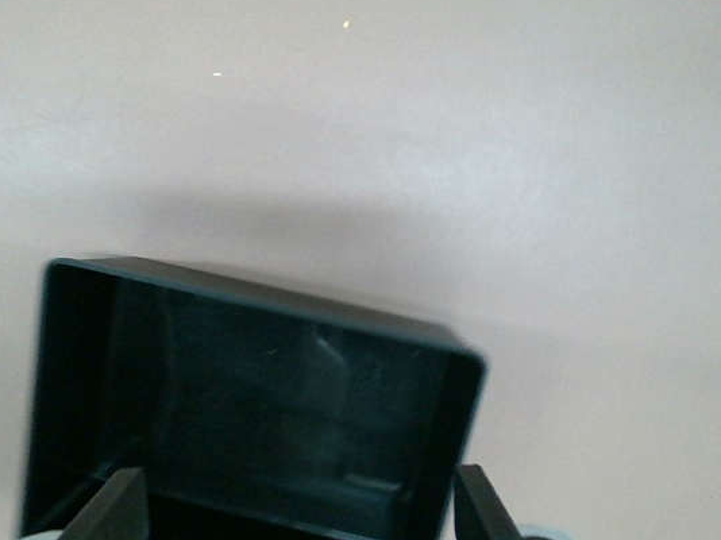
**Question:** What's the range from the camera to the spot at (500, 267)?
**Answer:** 44.9 cm

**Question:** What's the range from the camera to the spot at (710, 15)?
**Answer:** 41.8 cm

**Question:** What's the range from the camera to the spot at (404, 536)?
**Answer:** 45.6 cm

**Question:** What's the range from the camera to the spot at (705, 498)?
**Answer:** 46.5 cm

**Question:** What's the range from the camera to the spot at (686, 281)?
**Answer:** 44.3 cm

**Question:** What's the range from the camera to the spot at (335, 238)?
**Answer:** 45.2 cm

